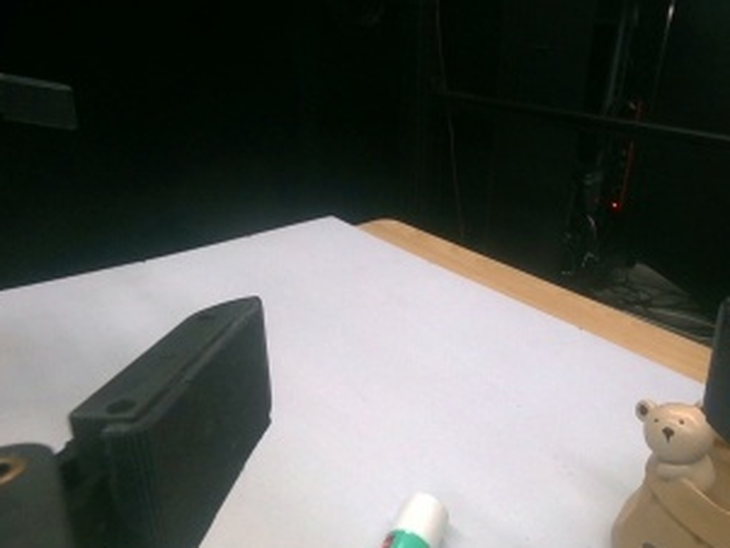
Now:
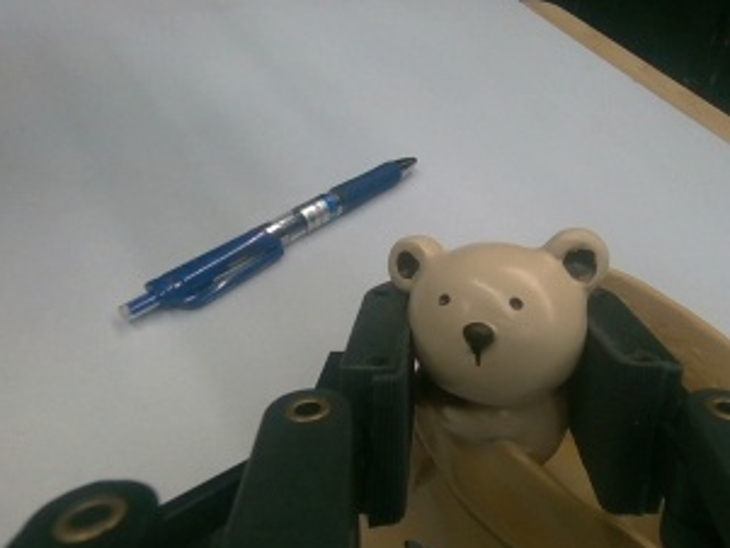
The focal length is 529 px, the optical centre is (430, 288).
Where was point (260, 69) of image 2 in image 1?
[157, 313]
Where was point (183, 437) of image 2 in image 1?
hidden
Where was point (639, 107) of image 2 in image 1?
[426, 280]
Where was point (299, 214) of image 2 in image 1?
hidden
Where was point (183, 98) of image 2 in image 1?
[103, 341]
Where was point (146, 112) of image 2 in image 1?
[78, 355]
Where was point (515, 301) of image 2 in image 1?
moved
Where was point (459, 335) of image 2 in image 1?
moved
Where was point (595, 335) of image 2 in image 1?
on the gripper
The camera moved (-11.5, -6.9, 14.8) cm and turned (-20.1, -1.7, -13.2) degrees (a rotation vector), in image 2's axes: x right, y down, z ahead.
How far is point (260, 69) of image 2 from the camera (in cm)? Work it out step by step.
Same point in image 1: (157, 313)
Lens distortion: small
Corrected for the turn = (157, 313) rotated by (20.1, 1.7, 13.2) degrees = (183, 58)
Shift in x = 183 - 260 = -77 px
Pixels from centre = 183 - 430 = -247 px
Depth = (focal length * move right - pixels from centre * move ahead) / shift = (529 * (-11.5) - (-247) * 14.8) / (-77) = (-6083.5 - (-3655.6)) / (-77) = -2427.9 / (-77) = 31.5 cm
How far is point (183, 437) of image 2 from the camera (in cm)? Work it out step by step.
Same point in image 1: hidden, so can't triangulate
Estimated depth ~ 15.6 cm
